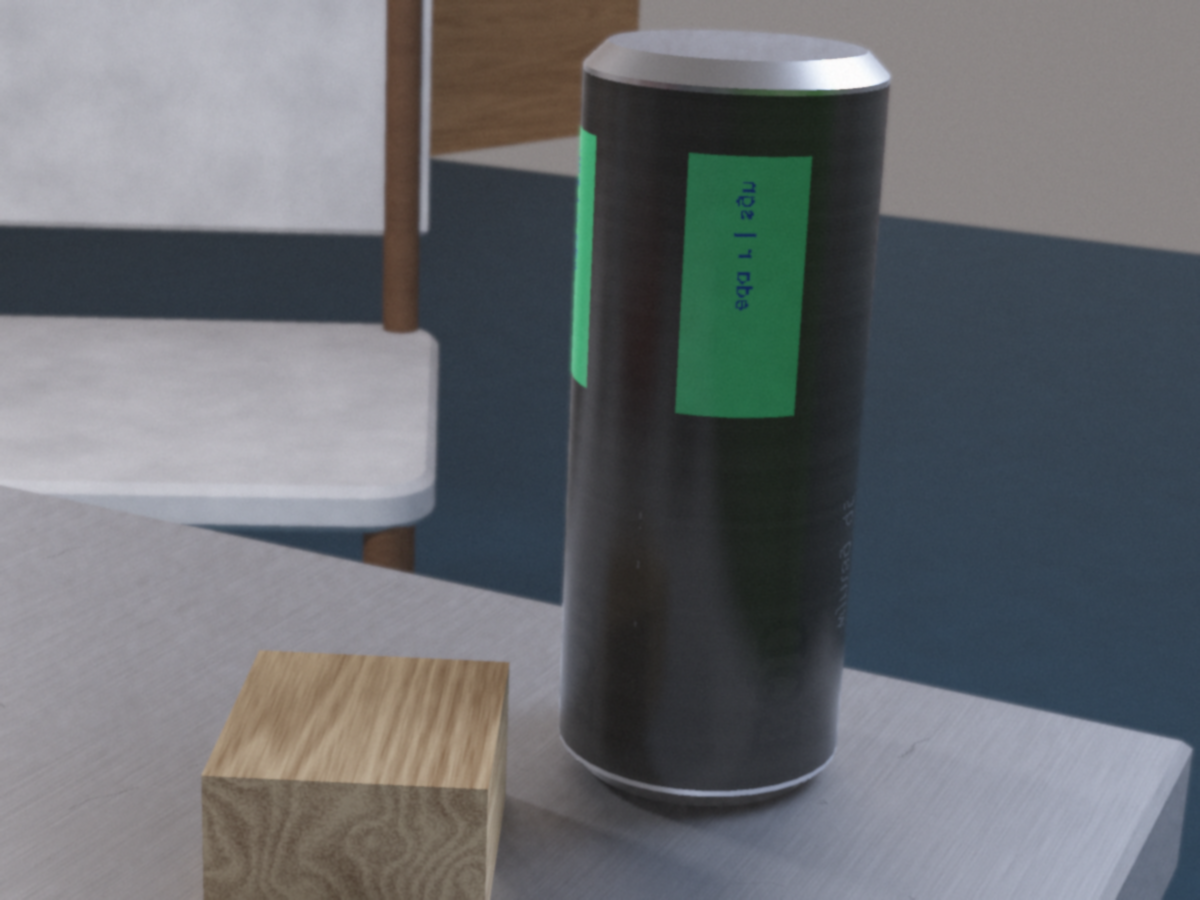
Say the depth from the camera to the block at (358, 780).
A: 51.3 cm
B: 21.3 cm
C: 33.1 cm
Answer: C
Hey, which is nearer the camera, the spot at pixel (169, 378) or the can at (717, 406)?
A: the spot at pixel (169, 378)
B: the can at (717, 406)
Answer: B
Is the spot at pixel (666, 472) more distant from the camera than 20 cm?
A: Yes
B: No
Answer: A
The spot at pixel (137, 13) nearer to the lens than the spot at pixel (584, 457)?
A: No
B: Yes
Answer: A
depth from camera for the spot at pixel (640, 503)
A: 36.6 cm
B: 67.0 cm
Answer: A
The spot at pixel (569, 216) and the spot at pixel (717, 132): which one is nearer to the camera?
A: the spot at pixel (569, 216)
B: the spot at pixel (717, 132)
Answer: B
